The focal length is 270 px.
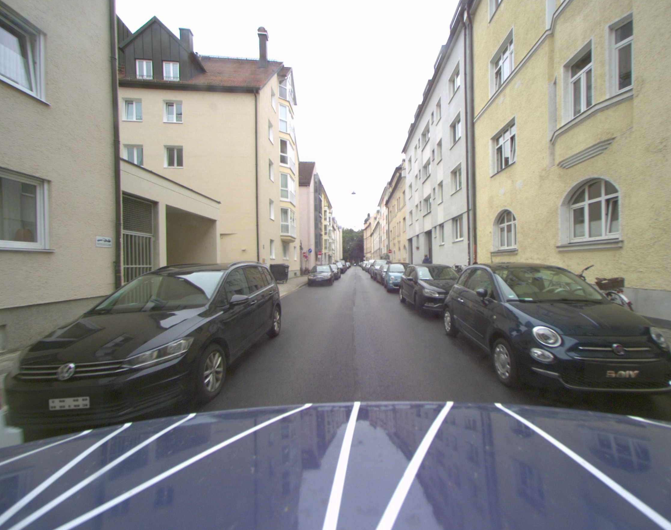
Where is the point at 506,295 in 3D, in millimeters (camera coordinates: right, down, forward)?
(3409, 598, 5159)

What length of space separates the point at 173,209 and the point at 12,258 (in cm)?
436

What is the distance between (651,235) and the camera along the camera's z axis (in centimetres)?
481

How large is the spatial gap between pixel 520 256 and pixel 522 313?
7222 millimetres

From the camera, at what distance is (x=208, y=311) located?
3.82 meters

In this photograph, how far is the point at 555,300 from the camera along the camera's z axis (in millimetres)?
3633

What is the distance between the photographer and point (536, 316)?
10.2 feet

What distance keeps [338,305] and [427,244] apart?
564 inches

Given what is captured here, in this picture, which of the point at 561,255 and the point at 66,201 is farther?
the point at 561,255

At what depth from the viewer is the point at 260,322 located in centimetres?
519

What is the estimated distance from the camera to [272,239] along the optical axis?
19.7 metres

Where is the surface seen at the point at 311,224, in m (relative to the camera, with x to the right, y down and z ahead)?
(-2.90, -5.32, 36.53)

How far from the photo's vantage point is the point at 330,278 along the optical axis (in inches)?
739

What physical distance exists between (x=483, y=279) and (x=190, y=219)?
11.6 meters

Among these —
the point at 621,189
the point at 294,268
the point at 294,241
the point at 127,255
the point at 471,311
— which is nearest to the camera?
the point at 471,311

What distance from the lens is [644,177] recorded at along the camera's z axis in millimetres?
4932

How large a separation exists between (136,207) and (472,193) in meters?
13.3

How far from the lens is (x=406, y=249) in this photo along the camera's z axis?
101ft

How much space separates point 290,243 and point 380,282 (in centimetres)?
940

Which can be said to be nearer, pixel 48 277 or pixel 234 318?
pixel 234 318

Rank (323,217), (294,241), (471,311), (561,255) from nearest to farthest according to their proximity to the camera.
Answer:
(471,311) < (561,255) < (294,241) < (323,217)

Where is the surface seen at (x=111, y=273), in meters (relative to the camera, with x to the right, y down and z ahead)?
(-5.15, 0.19, 6.85)

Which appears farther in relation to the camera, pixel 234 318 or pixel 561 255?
pixel 561 255
